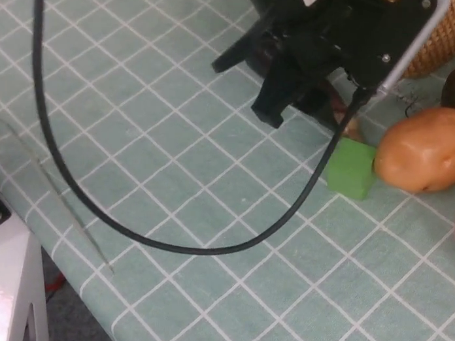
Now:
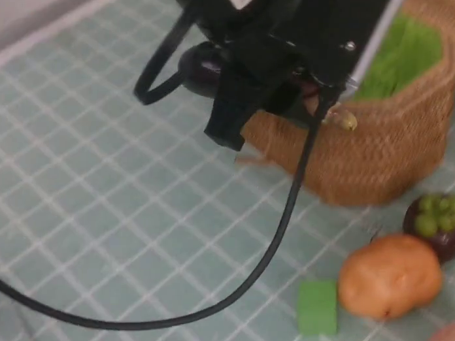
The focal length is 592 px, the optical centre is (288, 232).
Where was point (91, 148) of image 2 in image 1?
[113, 10]
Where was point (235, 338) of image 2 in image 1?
[263, 202]
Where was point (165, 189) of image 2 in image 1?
[187, 54]
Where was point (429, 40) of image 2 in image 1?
out of view
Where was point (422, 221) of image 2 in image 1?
out of view
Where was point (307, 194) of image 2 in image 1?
hidden
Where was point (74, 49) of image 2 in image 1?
out of view
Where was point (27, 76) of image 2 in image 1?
out of view
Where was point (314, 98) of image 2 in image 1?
moved
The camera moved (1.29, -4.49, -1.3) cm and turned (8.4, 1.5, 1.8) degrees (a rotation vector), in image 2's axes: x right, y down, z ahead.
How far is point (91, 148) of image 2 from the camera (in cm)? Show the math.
Same point in image 1: (113, 10)
Lens distortion: small
Corrected for the turn = (113, 10) rotated by (-8.4, -1.5, -1.8) degrees = (98, 109)
Shift in y = 109 - 148 = -39 px
Pixels from centre = 109 - 232 = -123 px
Depth = (focal length · move down - pixels from centre · move ahead) / shift = (592 · (-4.49) - (-123) · (-1.3)) / (-39) = (-2658.08 - 159.9) / (-39) = -2817.98 / (-39) = 72.3 cm
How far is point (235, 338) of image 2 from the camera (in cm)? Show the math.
Same point in image 1: (263, 202)
Lens distortion: small
Corrected for the turn = (263, 202) rotated by (-8.4, -1.5, -1.8) degrees = (248, 290)
Shift in y = 290 - 338 = -48 px
Pixels from centre = 290 - 232 = 58 px
Depth = (focal length · move down - pixels from centre · move ahead) / shift = (592 · (-4.49) - 58 · (-1.3)) / (-48) = (-2658.08 - (-75.4)) / (-48) = -2582.68 / (-48) = 53.8 cm
